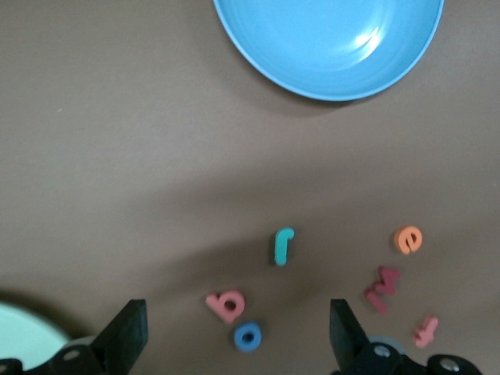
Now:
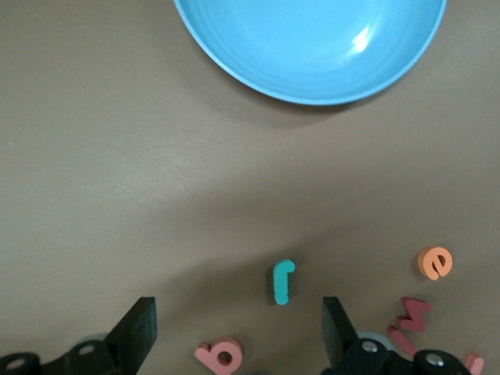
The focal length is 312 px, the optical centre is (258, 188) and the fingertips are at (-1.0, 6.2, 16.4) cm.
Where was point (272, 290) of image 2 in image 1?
[273, 253]
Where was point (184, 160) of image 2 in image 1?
[208, 137]
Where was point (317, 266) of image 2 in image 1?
[312, 235]
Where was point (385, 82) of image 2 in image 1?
[382, 85]
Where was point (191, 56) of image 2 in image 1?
[221, 46]
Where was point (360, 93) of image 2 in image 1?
[361, 93]
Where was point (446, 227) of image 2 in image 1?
[420, 211]
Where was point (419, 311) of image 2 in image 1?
[391, 278]
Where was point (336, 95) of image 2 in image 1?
[340, 93]
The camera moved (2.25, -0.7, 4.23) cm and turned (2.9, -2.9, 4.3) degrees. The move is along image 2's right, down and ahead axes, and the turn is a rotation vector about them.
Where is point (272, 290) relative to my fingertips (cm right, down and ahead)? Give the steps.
In image 1: (273, 253)
Lens distortion: small
With the camera's turn undone = (273, 253) rotated by (-2.9, 2.9, -4.3) degrees = (295, 268)
Parallax in x = 295 - 272 = 23 px
Pixels from centre = 295 - 258 = 37 px
Depth = (focal length · move right - pixels from centre · move ahead) / parallax = (312 · 2.25 - 37 · 4.23) / 23 = (702 - 156.51) / 23 = 545.49 / 23 = 23.7 cm
Right of the camera = (x - centre x) · depth / focal length = (272 - 258) · 23.7 / 312 = 1.1 cm
Down from the camera = (y - centre y) · depth / focal length = (290 - 188) · 23.7 / 312 = 7.7 cm
From the fingertips = (right, down, depth) - fingertips = (1.1, 7.7, 23.7) - (-1.0, 6.2, 16.4) = (2.1, 1.5, 7.3) cm
If I closed now, would that point be between the fingertips? no
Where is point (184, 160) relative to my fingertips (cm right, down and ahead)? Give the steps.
In image 1: (208, 137)
Lens distortion: small
With the camera's turn undone = (208, 137) rotated by (-2.9, 2.9, -4.3) degrees = (221, 157)
Parallax in x = 221 - 184 = 37 px
Pixels from centre = 221 - 258 = -37 px
Depth = (focal length · move right - pixels from centre · move ahead) / parallax = (312 · 2.25 - (-37) · 4.23) / 37 = (702 - (-156.51)) / 37 = 858.51 / 37 = 23.2 cm
Right of the camera = (x - centre x) · depth / focal length = (184 - 258) · 23.2 / 312 = -5.5 cm
Down from the camera = (y - centre y) · depth / focal length = (160 - 188) · 23.2 / 312 = -2.1 cm
From the fingertips = (right, down, depth) - fingertips = (-5.5, -2.1, 23.2) - (-1.0, 6.2, 16.4) = (-4.5, -8.3, 6.8) cm
If I closed now, would that point be between the fingertips? no
